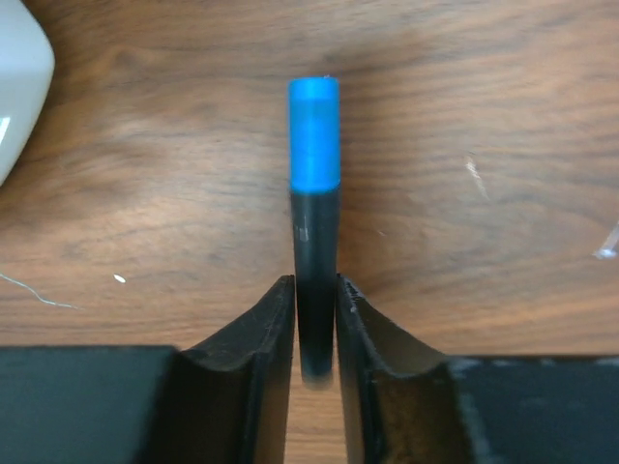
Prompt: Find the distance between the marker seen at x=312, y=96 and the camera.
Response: It's 3.6 in away.

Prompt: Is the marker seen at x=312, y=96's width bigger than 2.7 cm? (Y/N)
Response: N

